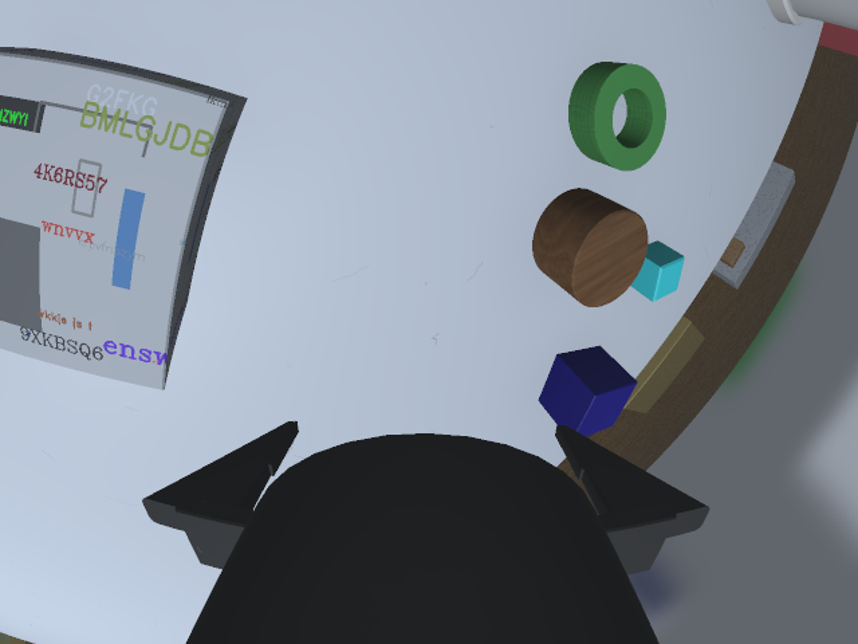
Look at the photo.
Measure how far the box at [102, 208] is from the gripper's fingertips.
about 12.1 cm
Is the cylinder positioned less than 14 cm from the arm's fingertips?
yes
How far should I advance the hand so its fingertips are level with the roll of tape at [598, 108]?
about 5.1 cm
Is the tool tip left of the roll of tape?
yes
